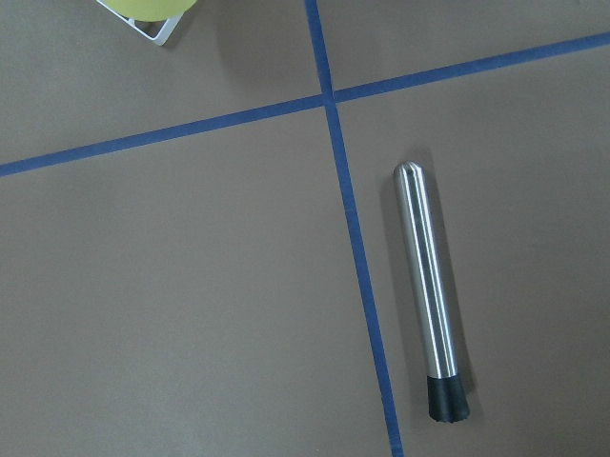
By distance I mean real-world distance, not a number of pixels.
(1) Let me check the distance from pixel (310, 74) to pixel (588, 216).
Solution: around 25.2 cm
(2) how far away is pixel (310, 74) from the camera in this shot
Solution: around 36.1 cm
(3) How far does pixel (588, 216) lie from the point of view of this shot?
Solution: around 35.5 cm
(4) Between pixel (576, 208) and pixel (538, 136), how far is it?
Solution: around 6.6 cm
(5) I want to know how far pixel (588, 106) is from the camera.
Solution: around 34.9 cm
